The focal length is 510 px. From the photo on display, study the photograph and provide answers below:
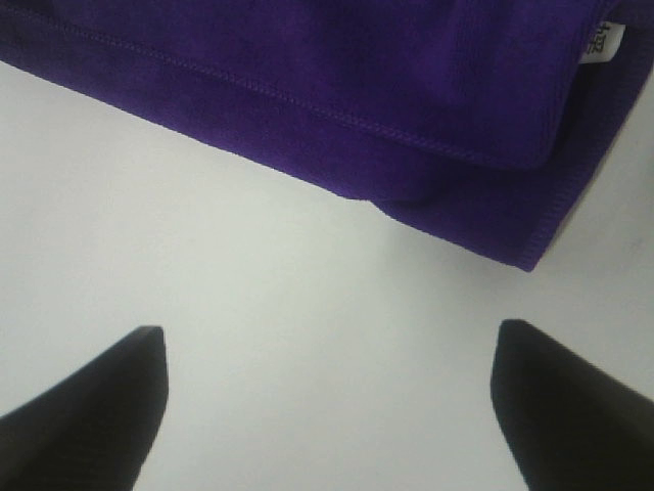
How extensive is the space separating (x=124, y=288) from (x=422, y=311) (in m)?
0.13

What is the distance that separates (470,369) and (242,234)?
0.10 m

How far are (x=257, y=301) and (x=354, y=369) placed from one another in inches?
1.92

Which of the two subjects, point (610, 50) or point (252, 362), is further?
point (252, 362)

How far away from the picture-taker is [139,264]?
0.749 feet

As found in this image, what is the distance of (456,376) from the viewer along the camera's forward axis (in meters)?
0.19

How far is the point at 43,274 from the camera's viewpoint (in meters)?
0.25

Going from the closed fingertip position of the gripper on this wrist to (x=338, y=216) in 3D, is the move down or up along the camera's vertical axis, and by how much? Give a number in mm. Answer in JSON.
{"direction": "up", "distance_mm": 36}

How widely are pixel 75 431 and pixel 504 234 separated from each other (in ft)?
0.47

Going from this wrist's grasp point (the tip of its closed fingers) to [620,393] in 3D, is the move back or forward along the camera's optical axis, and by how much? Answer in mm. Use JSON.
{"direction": "back", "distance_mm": 35}

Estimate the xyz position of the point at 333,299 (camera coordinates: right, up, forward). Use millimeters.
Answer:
(3, -29, 205)

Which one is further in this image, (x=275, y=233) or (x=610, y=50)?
(x=275, y=233)

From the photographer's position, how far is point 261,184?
8.29 inches

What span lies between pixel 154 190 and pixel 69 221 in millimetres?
49

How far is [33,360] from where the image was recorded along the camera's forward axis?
255 millimetres

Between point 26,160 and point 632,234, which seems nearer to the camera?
point 632,234

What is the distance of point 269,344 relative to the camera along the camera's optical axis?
21.5cm

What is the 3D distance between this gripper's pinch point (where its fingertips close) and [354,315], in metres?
0.08

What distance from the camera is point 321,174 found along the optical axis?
0.19 m

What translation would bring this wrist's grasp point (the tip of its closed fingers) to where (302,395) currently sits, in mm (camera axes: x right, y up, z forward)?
(-10, -38, 92)

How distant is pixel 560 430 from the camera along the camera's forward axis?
92 millimetres

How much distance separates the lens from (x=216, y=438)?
22.7cm

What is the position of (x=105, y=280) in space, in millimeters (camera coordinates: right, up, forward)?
(-101, -24, 235)

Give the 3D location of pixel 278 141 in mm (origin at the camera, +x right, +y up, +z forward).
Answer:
(-18, 32, 190)

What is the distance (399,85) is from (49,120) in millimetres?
165
